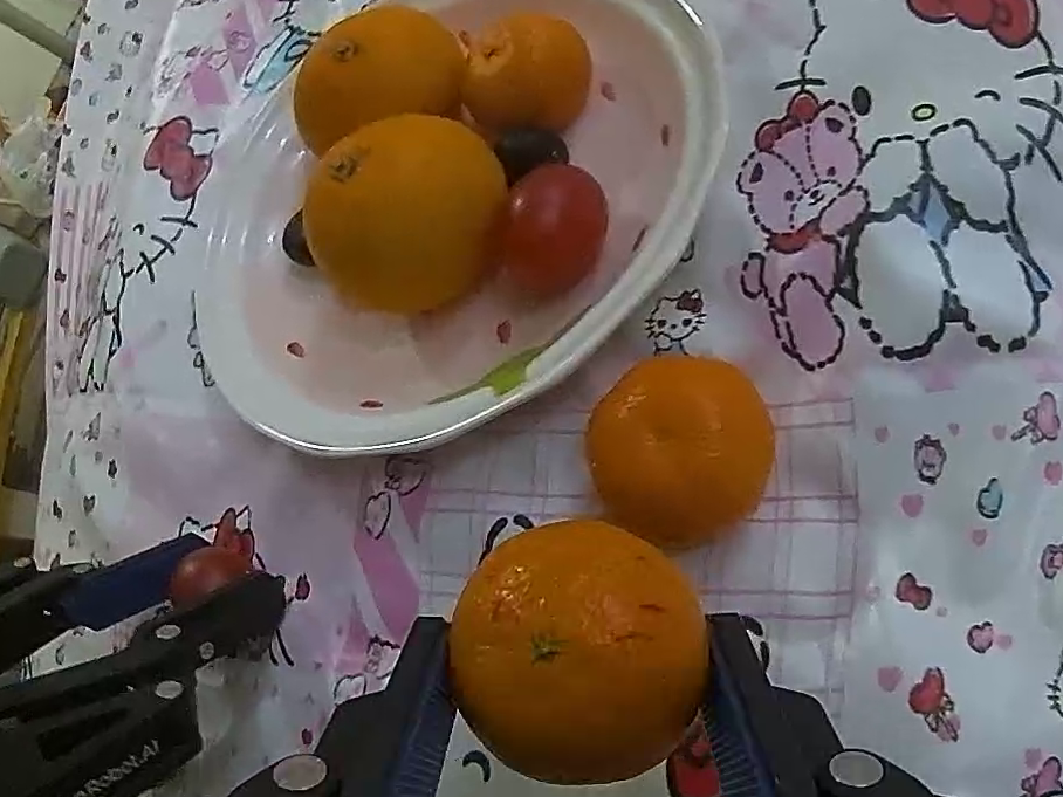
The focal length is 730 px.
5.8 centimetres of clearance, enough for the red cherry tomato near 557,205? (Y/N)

Y

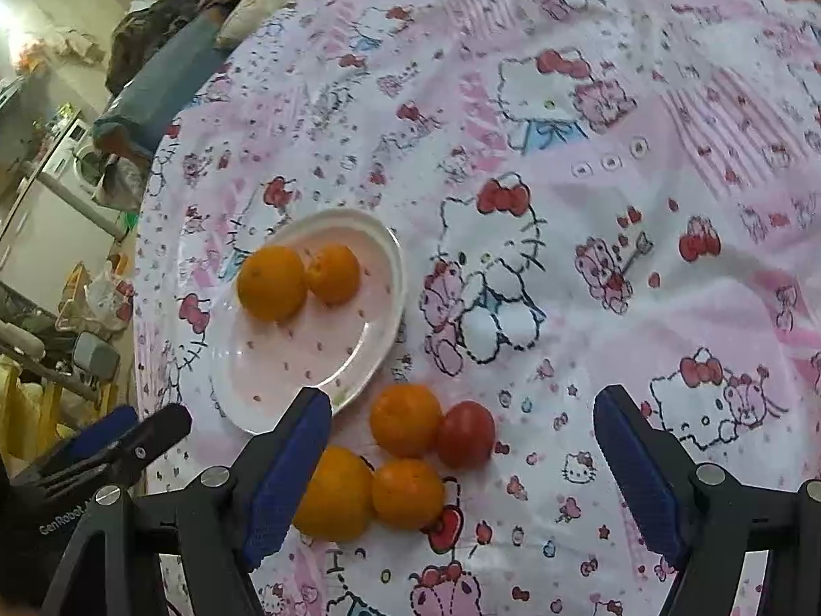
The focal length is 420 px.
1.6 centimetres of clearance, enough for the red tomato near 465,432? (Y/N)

N

